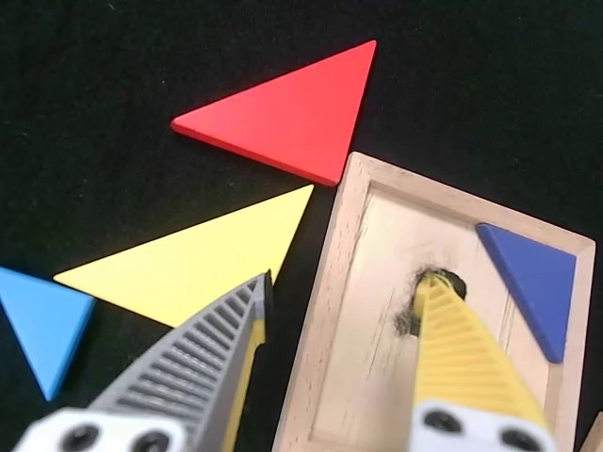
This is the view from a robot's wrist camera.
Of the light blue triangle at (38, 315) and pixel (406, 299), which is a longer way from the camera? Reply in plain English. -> Out of the light blue triangle at (38, 315) and pixel (406, 299), the one further from the camera is pixel (406, 299).
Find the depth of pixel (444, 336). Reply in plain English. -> From the viewpoint of this photo, pixel (444, 336) is 10.7 cm away.
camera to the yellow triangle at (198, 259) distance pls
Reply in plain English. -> The distance from the camera to the yellow triangle at (198, 259) is 15.0 cm.
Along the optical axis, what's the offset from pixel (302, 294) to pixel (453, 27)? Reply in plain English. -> The extra depth of pixel (453, 27) over pixel (302, 294) is 3.5 cm.
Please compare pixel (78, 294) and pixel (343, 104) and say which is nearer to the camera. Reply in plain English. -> In the comparison between pixel (78, 294) and pixel (343, 104), the closer to the camera is pixel (78, 294).
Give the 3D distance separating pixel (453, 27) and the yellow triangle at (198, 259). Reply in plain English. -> distance from pixel (453, 27) to the yellow triangle at (198, 259) is roughly 15.6 cm
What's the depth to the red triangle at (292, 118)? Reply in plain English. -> The z-distance from the camera to the red triangle at (292, 118) is 16.6 cm.
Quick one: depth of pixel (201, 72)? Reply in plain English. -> Relative to the camera, pixel (201, 72) sits at a depth of 16.9 cm.
